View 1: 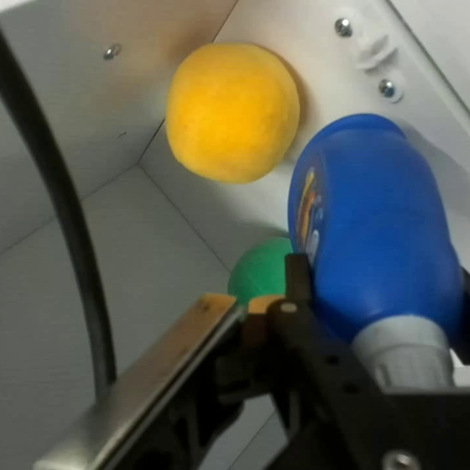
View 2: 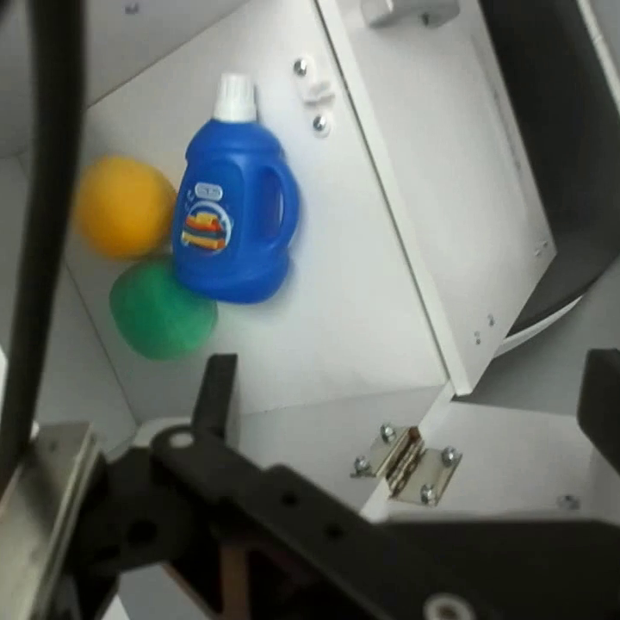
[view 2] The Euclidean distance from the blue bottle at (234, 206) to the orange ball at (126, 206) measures 72 mm.
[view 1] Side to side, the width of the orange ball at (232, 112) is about 65 mm.
